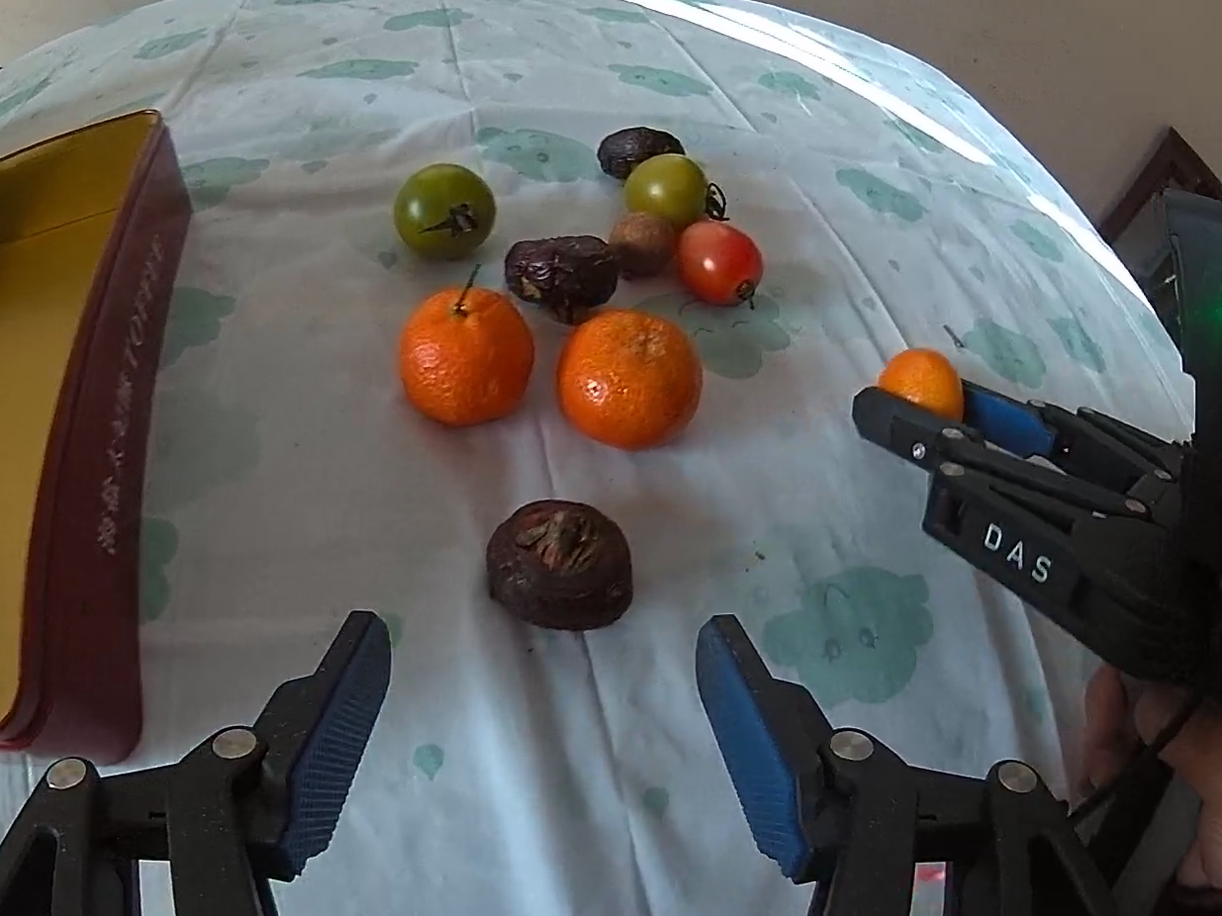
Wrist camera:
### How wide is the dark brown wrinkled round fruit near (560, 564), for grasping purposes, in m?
0.04 m wide.

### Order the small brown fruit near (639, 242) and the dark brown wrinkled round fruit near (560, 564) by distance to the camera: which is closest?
That's the dark brown wrinkled round fruit.

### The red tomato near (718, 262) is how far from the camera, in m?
0.20 m from the camera.

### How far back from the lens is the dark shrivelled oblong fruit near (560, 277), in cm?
Maybe 19 cm.

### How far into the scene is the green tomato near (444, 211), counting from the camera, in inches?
I'd estimate 8 in.

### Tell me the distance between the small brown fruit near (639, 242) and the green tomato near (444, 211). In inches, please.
They're about 3 in apart.

